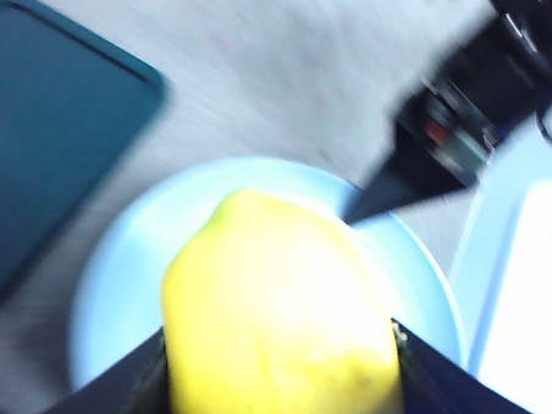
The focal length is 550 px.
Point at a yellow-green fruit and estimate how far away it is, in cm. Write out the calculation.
Position in the image: (282, 360)
Opposite edges: (169, 366), (395, 345)
Apparent size = √((395 - 169)² + (366 - 345)²) = 227 px
Actual size ≈ 4.5 cm
Distance from the camera = focal length × actual size / apparent size = 550 × 4.5 / 227 = 10.9 cm
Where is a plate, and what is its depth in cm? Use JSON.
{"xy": [117, 312], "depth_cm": 34.6}
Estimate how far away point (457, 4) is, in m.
0.554
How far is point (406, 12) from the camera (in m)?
0.532
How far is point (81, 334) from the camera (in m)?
0.331
